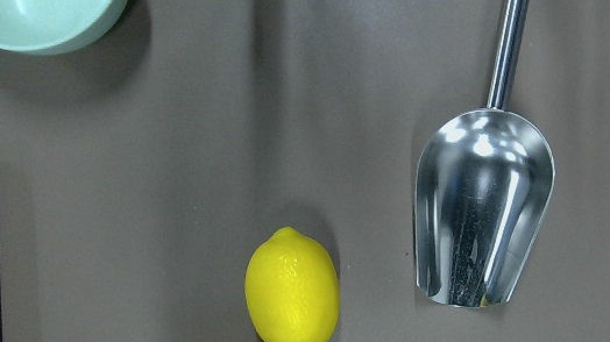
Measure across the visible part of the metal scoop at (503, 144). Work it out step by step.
Real size: about 7.9 cm
Endpoints: (444, 125), (551, 160)
Apparent size = sqrt((551 - 444)^2 + (160 - 125)^2) = 113 px
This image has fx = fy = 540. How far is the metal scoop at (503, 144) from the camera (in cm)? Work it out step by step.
Depth = focal length * real size / apparent size = 540 * 7.9 / 113 = 37.8 cm
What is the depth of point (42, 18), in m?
0.400
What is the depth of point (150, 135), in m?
0.411
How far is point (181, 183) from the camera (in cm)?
41.1
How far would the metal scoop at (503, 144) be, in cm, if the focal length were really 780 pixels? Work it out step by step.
Depth = focal length * real size / apparent size = 780 * 7.9 / 113 = 54.5 cm
